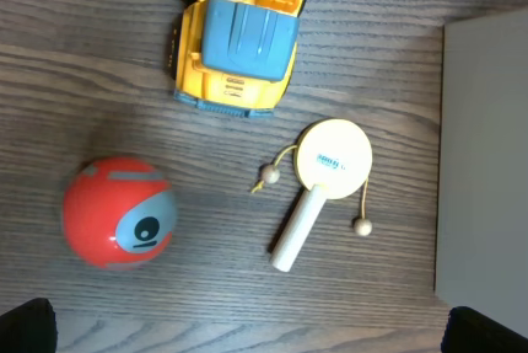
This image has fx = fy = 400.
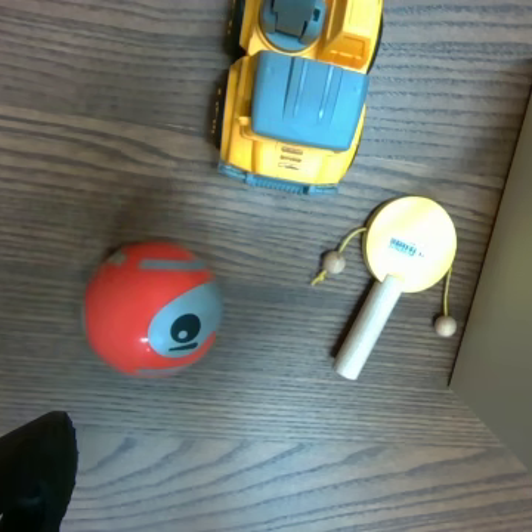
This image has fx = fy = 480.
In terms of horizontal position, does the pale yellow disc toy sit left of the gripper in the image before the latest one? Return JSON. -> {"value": false}
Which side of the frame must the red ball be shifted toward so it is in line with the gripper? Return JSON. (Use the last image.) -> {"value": "right"}
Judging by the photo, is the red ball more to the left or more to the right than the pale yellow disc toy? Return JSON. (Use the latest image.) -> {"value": "left"}
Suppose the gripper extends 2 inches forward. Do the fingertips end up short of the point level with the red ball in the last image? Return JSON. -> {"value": true}
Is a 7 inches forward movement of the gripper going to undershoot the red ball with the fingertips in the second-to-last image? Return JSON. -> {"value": false}
